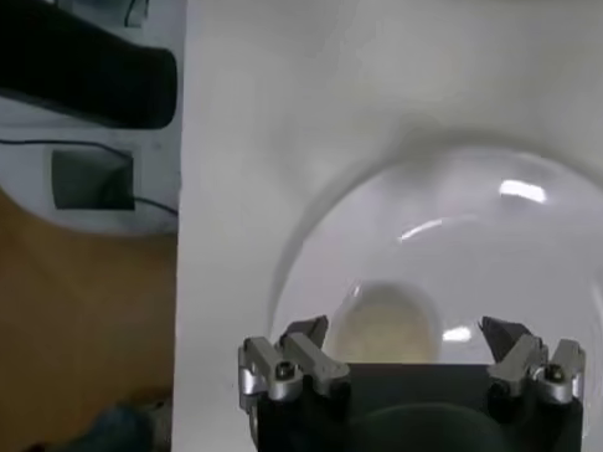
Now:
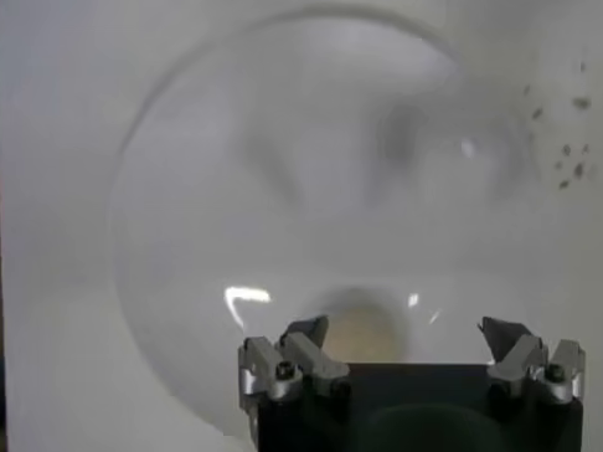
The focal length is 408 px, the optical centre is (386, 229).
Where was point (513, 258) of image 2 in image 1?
out of view
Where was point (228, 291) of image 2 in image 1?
hidden
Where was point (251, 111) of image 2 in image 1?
[392, 224]
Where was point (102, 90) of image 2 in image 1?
[262, 207]
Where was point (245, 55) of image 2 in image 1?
[389, 175]
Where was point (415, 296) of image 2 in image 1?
hidden
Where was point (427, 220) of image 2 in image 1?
[557, 327]
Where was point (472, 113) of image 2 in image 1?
[601, 223]
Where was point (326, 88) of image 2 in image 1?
[462, 203]
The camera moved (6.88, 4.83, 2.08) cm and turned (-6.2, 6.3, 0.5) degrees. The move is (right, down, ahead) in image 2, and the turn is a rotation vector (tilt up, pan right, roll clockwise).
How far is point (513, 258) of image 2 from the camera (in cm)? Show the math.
Match in image 1: out of view, so can't triangulate
Depth by eye ≈ 33.7 cm
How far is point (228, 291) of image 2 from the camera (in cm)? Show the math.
Match in image 1: hidden, so can't triangulate
Depth by eye ≈ 30.7 cm
